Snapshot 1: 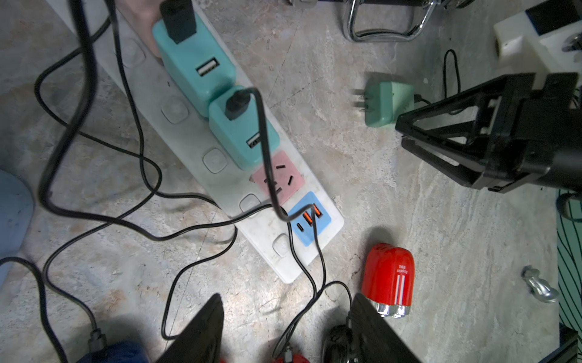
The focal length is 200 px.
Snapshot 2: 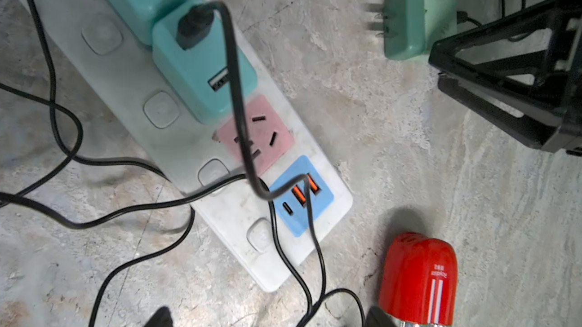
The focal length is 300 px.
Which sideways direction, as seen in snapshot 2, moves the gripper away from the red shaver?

Left.

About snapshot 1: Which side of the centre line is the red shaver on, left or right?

Right.

